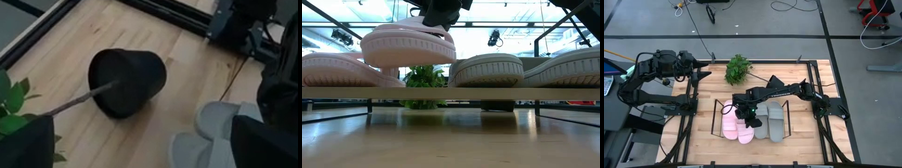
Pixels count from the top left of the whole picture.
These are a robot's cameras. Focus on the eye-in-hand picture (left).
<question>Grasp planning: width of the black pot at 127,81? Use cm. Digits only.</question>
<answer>13.7</answer>
